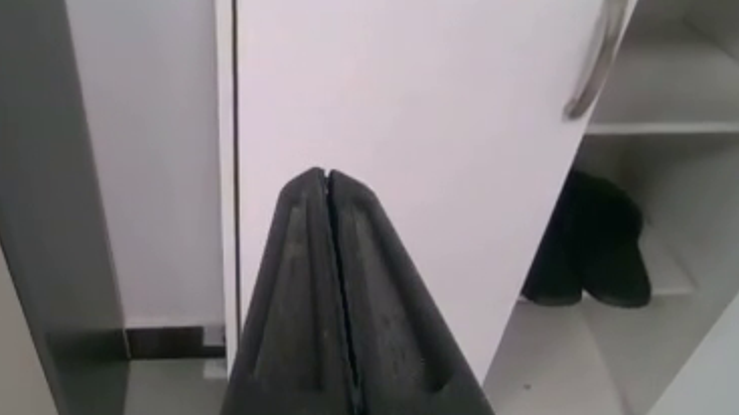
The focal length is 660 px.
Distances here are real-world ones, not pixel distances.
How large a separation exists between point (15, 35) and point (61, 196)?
0.207 meters

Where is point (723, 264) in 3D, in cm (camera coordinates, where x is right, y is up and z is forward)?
(40.3, -6.7, 82.9)

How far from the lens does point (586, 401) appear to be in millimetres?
1024

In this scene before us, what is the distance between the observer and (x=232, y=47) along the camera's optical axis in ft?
1.505

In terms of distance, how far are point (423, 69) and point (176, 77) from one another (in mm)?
435

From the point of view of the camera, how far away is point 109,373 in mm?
968

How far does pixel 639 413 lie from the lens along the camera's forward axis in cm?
97.9

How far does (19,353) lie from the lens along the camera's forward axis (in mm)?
634

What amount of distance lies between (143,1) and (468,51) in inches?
17.23

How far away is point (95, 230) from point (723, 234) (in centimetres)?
78.2

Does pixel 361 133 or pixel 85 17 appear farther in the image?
pixel 85 17

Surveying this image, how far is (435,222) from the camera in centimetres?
61.1

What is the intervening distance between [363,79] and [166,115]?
17.58 inches

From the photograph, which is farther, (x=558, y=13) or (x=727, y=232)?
(x=727, y=232)

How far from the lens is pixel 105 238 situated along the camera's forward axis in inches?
37.11

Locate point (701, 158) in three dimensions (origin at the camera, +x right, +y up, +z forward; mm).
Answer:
(394, 59, 866)

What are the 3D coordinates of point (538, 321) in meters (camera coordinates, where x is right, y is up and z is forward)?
(0.262, -0.181, 1.101)

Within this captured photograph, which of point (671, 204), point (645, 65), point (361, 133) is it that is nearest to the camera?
point (361, 133)

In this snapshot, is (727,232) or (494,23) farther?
(727,232)

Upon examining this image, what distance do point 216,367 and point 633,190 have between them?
73.4cm

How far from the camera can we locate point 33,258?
1.938ft

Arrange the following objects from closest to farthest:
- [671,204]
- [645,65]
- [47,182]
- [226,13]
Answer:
1. [226,13]
2. [47,182]
3. [645,65]
4. [671,204]

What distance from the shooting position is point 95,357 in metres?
0.868
